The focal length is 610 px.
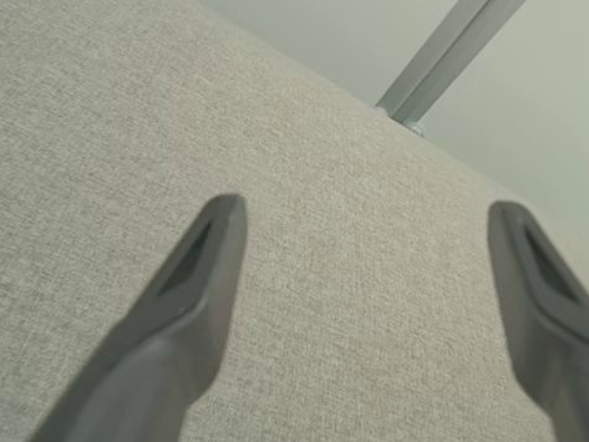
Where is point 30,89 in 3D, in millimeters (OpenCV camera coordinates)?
(-108, -54, 257)

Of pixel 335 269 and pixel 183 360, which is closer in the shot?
pixel 183 360

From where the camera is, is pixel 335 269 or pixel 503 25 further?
pixel 503 25

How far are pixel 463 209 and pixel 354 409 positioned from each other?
0.20 m

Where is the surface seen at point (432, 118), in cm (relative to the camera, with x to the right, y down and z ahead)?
(18.2, -13.4, 79.0)

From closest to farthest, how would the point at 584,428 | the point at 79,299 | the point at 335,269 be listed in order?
the point at 584,428, the point at 79,299, the point at 335,269

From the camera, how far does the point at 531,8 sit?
68.0 centimetres

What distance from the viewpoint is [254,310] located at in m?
0.25

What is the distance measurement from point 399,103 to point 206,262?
72.0 cm

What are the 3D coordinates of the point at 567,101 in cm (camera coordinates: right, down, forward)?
(35.0, -15.3, 75.3)

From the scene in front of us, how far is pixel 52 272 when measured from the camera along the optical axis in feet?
0.69

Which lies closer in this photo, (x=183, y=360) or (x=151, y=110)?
(x=183, y=360)

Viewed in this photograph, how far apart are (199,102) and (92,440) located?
10.42 inches

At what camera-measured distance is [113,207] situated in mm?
241

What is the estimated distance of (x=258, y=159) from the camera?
312 millimetres

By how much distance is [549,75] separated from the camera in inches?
28.82

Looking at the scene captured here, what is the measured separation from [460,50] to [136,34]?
1.641 feet

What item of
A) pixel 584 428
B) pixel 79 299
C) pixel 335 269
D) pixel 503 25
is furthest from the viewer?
pixel 503 25

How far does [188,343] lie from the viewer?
83mm

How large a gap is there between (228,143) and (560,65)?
1.872 ft

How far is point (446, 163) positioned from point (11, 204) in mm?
307

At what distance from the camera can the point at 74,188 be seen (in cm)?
23.6

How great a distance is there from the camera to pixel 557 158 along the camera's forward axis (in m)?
0.81
